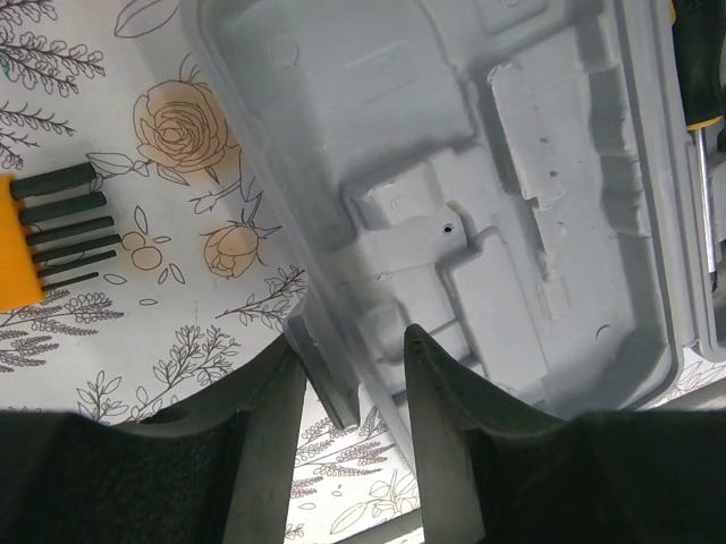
How far ahead of your fingertips is the black-and-yellow screwdriver @ column 699, row 25, counting only the way the gripper faces? In millimetres, please.
~74 millimeters
How far should you strafe to line up with the black-and-yellow screwdriver @ column 699, row 25? In millimetres, please.
right by 113 millimeters
